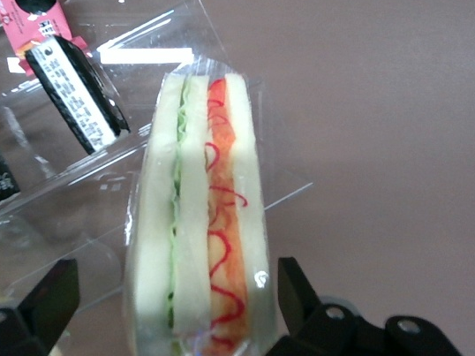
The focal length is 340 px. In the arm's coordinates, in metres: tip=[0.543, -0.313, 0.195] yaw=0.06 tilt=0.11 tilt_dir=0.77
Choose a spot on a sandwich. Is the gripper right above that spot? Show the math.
Sandwich: at (199, 296)
Going straight down, the gripper lands at: (181, 261)
Gap right in the picture: about 0.006 m
Gap up in the picture: about 0.003 m
Picture right, in the arm's axes = (cos(yaw), sin(yaw)) = (cos(0.06), sin(0.06)) = (0.998, 0.060)
Picture up, in the arm's axes = (-sin(yaw), cos(yaw)) = (-0.060, 0.998)
Move = gap right * picture right + gap up * picture up = 0.006 * (0.998, 0.060) + 0.003 * (-0.060, 0.998) = (0.006, 0.003) m
Target = tip + move = (0.543, -0.313) + (0.006, 0.003) = (0.549, -0.310) m
Distance to move = sqrt(0.006^2 + 0.003^2) = 0.007 m
Lined up (within 0.02 m)? 0.007 < 0.02, so yes
